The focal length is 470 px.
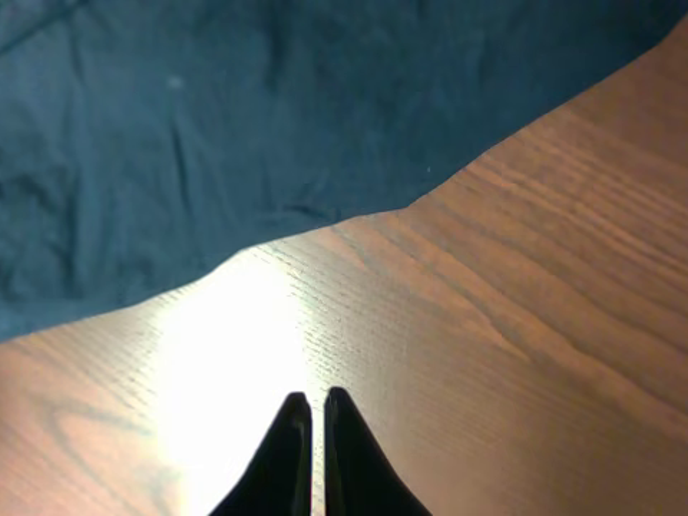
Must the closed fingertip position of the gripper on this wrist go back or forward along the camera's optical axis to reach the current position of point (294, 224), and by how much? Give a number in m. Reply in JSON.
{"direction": "forward", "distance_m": 0.184}

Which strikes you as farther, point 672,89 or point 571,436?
point 571,436

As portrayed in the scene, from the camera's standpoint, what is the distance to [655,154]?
0.246 m

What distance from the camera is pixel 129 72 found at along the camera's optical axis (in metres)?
0.271

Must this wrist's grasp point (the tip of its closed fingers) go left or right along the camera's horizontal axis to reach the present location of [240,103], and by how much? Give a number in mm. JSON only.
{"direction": "left", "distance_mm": 54}

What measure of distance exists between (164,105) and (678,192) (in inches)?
11.31

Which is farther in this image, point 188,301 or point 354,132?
point 188,301

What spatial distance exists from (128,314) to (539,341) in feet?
0.855

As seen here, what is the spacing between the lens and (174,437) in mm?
322

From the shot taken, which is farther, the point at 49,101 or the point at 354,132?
the point at 49,101

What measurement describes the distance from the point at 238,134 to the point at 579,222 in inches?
7.74

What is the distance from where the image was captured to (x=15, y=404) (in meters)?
0.337

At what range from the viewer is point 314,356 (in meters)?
0.294

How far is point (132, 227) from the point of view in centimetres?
29.2

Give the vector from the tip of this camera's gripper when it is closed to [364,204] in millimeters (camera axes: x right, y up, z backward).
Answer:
(18, 65, -176)

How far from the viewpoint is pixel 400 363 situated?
0.287 meters

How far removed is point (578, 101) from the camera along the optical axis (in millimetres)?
246

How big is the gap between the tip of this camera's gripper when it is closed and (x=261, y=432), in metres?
0.237

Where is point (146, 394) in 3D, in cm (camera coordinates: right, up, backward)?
(-13.8, -9.6, -31.7)

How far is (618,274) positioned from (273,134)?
206mm

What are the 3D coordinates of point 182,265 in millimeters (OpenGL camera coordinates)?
(-104, -5, -294)

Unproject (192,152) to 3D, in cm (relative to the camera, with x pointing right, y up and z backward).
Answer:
(-9.2, 6.4, -27.6)

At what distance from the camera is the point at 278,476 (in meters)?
0.060

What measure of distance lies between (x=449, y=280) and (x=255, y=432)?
16.4 cm

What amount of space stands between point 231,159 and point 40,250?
0.153 m
